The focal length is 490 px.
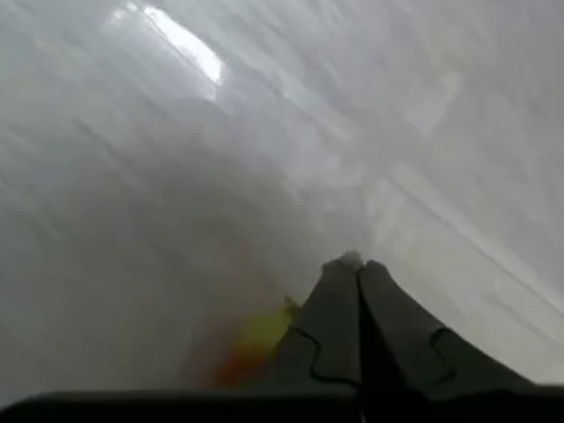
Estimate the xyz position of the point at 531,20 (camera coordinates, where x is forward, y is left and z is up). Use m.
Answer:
(0.138, -0.073, 0.056)

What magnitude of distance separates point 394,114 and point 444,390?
0.092 metres

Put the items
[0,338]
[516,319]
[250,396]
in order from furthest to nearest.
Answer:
[516,319] → [0,338] → [250,396]

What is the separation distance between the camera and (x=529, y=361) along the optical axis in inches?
5.96

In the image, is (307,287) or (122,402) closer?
(122,402)

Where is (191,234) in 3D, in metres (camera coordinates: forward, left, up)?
(0.127, 0.023, -0.006)

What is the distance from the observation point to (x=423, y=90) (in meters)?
0.135

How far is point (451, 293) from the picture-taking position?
14.3cm

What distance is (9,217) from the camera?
11.9cm

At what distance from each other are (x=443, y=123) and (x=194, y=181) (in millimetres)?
71

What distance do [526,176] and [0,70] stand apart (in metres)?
0.142

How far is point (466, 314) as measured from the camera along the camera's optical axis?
14.5cm

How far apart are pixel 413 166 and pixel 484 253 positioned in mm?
35

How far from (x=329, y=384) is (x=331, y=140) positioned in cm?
8.3

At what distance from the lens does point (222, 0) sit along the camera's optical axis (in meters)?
0.122

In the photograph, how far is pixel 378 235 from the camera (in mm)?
137

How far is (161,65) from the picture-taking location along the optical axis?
0.397 feet

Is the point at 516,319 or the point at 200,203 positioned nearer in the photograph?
the point at 200,203

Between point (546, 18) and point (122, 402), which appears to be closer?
point (122, 402)

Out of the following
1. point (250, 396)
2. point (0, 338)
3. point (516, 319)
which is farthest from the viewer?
point (516, 319)

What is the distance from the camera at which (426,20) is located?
0.132m

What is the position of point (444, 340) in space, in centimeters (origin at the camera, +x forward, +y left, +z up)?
(7.0, -2.4, -1.9)

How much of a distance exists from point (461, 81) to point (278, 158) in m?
0.057
